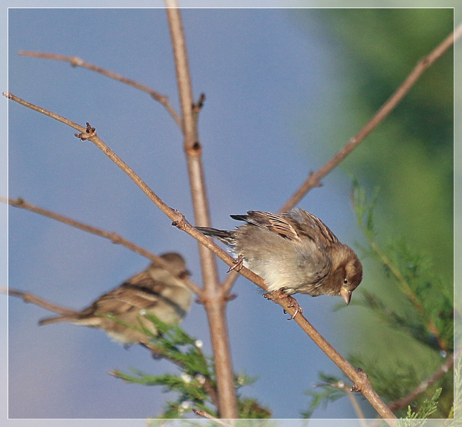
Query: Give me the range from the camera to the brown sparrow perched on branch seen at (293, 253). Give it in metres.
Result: 0.591 m
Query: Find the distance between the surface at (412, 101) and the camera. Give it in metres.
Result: 0.662 m
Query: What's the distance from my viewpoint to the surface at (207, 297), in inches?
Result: 18.9 in
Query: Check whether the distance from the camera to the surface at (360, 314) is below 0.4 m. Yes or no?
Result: no
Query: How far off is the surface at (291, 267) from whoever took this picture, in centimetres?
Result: 58.4 cm
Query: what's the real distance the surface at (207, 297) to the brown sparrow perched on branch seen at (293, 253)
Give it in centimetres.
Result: 13.0 cm
